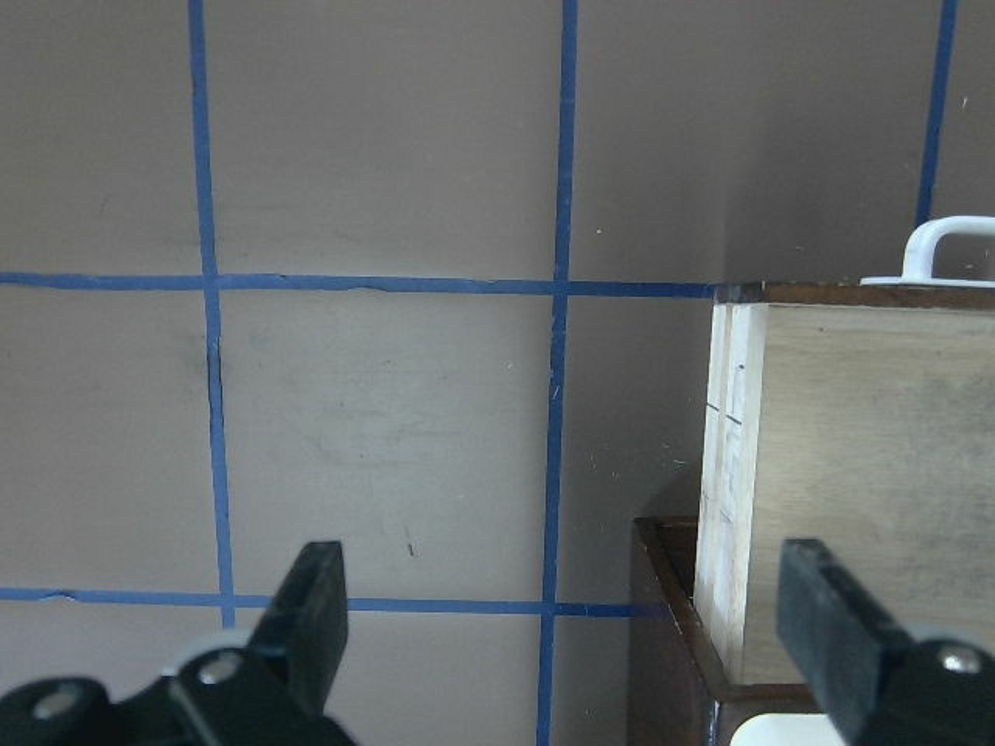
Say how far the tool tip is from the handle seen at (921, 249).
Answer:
Around 35.1cm.
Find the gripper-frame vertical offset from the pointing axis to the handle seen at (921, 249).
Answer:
5.4cm up.
